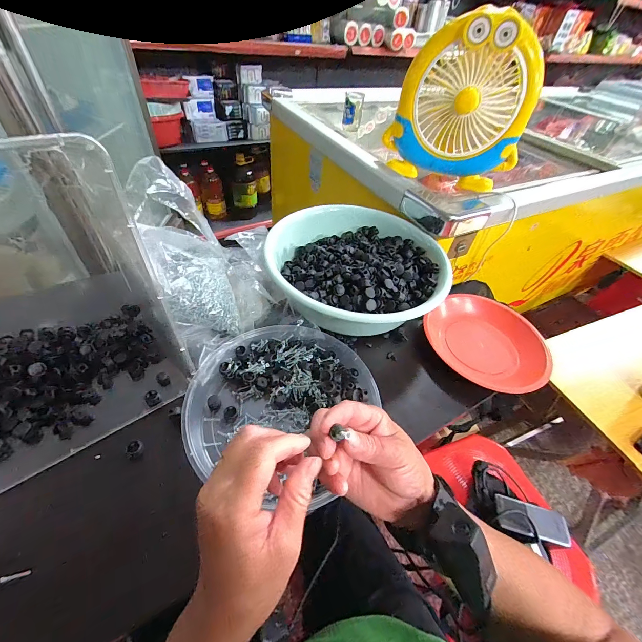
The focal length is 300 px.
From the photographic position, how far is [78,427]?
1.189 feet

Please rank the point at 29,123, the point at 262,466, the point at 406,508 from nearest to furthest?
the point at 262,466
the point at 406,508
the point at 29,123

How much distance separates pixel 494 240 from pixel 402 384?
1.374 feet

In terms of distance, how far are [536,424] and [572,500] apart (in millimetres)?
271

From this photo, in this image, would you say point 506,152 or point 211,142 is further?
point 211,142

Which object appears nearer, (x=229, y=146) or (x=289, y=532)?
(x=289, y=532)

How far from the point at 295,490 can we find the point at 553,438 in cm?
147.5

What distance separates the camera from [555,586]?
0.27 meters

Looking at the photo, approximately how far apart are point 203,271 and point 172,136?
1.49 m

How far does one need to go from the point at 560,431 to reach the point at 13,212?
200.0 centimetres

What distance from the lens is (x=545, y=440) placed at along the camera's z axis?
1.26 m

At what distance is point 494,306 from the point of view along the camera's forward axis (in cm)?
54.7

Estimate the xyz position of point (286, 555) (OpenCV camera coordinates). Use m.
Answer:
(-0.022, 0.144, 0.189)

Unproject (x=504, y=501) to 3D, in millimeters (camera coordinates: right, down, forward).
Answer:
(337, 332, 570)

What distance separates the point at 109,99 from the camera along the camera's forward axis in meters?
1.01

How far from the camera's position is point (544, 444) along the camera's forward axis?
126.5cm

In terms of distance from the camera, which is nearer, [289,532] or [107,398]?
[289,532]

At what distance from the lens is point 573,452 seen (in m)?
1.25

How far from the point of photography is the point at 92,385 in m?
0.39

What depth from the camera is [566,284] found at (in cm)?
126.9

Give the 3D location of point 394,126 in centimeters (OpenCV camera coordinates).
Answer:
(15.4, -40.8, 62.3)

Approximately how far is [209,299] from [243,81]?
67.45 inches

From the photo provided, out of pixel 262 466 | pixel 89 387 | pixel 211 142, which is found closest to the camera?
pixel 262 466
